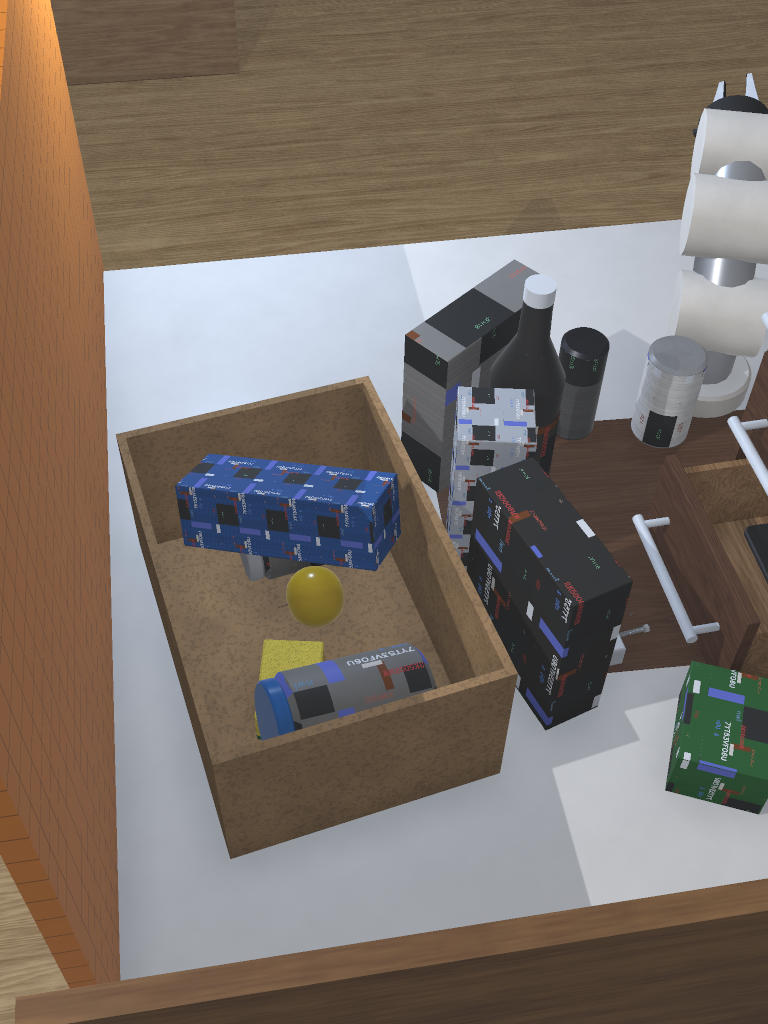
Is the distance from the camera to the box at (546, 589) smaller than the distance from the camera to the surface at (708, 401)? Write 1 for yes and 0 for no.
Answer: 1
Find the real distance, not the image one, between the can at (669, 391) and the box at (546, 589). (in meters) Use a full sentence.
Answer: Between the can at (669, 391) and the box at (546, 589), the distance is 0.39 meters.
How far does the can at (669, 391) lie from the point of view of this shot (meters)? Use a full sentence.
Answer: The range from the camera to the can at (669, 391) is 1.34 meters.
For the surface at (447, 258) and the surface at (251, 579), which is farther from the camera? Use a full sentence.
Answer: Ranking the surface at (447, 258) and the surface at (251, 579) by depth, the farther comes out as the surface at (447, 258).
